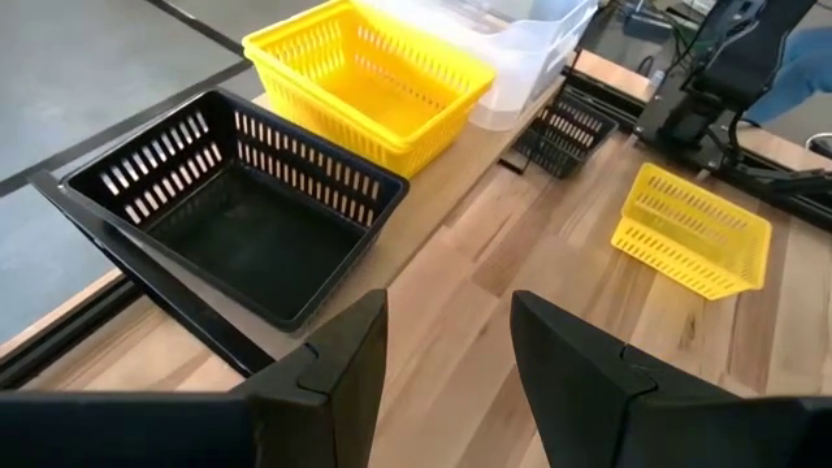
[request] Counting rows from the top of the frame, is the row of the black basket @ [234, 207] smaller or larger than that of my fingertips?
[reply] Smaller.
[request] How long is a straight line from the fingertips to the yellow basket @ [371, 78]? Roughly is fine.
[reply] 13 in.
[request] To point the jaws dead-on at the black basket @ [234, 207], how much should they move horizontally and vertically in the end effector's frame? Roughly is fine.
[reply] Left: 5 in / down: 1 in.
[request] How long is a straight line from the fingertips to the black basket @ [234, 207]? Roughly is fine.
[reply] 9 in.
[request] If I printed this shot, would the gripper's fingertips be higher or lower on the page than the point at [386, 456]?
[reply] Higher.
